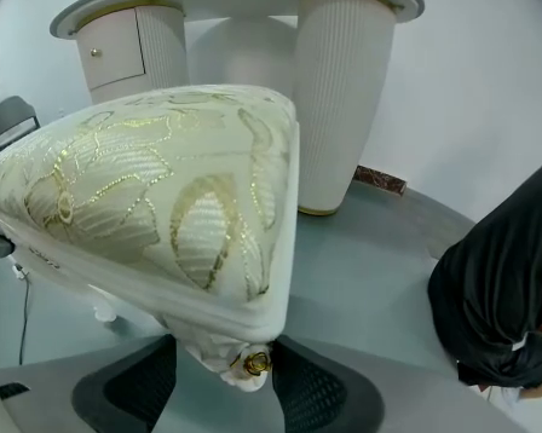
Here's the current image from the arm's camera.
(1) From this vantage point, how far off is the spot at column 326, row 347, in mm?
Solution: roughly 364 millimetres
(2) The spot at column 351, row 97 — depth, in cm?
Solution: roughly 52.5 centimetres
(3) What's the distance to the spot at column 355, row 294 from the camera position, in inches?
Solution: roughly 19.6 inches
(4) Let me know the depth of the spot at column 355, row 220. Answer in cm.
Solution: roughly 76.3 centimetres
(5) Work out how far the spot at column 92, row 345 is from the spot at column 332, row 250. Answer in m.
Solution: roughly 0.741 metres
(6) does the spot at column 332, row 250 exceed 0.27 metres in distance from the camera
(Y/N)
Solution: Y
